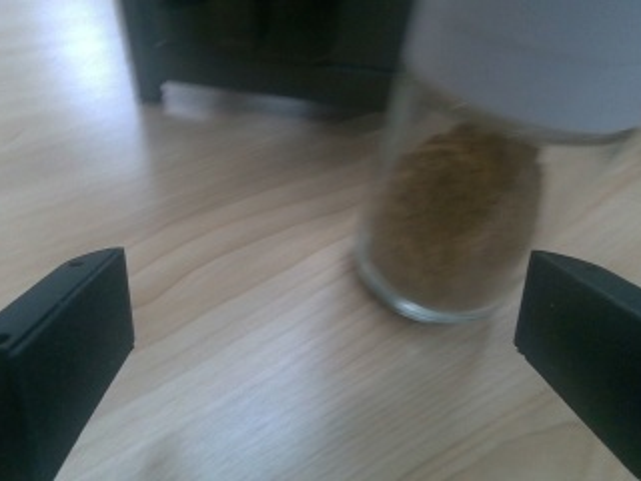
Taking depth into account, what's the distance between the surface at (171, 57) and the surface at (311, 229) (metres)? Round it. Reply in plain English.
Answer:
The 3D distance between the surface at (171, 57) and the surface at (311, 229) comes to 0.13 m.
How much farther into the scene does the surface at (257, 119) lie than the surface at (311, 229) (metres)? Round it. Reply in plain English.
Answer:
The front-to-back separation from the surface at (311, 229) back to the surface at (257, 119) is 0.05 m.
Checking: how far is the surface at (321, 155) from my camera right now (metres)? Round it. Reply in plain English.
Answer:
Relative to the camera, the surface at (321, 155) sits at a depth of 0.22 m.
How far does the camera sit from the surface at (171, 57) (metres)? Round it. Reply in plain English.
Answer:
The depth of the surface at (171, 57) is 0.23 m.
how far away is the surface at (553, 245) from the camera in this shot
I need it in metres. Round it. Reply in plain English.
Answer:
The distance from the camera to the surface at (553, 245) is 0.19 m.
Now find how far the surface at (257, 119) is from the surface at (161, 133). I need it in metres. Round it. Reply in plain English.
Answer:
The surface at (161, 133) and the surface at (257, 119) are 0.05 m apart.
